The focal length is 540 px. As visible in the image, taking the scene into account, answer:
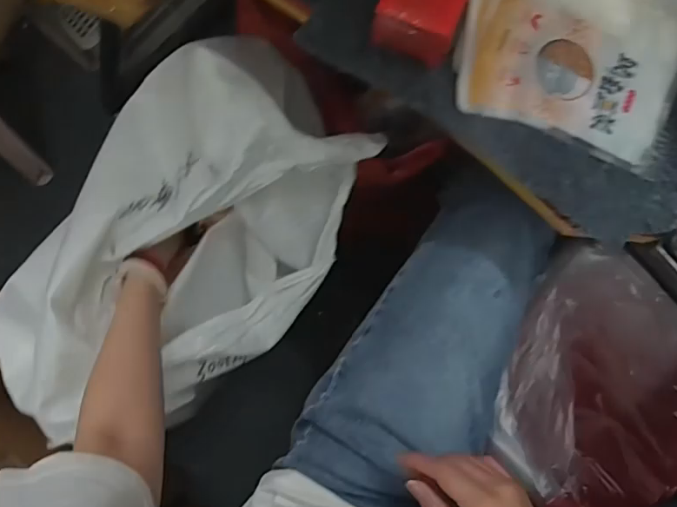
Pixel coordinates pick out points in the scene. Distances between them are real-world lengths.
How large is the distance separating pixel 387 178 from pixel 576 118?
299 mm

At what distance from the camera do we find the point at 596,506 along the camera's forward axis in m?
0.518

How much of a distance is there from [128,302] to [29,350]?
11.7cm

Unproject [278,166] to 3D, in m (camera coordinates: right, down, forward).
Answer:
(-0.057, -0.082, 0.497)

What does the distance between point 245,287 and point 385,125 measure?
297 mm

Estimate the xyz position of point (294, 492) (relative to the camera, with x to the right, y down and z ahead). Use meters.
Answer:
(-0.042, 0.212, 0.443)

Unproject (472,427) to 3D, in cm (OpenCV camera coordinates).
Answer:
(12.5, 16.2, 47.3)

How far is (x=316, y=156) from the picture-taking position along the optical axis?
496 mm

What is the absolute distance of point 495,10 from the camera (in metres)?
0.365

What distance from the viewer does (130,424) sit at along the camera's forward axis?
1.226ft

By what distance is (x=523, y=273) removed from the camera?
492mm

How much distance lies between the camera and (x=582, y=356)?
70.3 cm

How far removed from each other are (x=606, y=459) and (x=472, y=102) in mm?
464

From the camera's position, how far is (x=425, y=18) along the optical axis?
356mm

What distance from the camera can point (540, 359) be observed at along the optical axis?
527 mm

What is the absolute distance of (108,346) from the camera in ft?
1.387
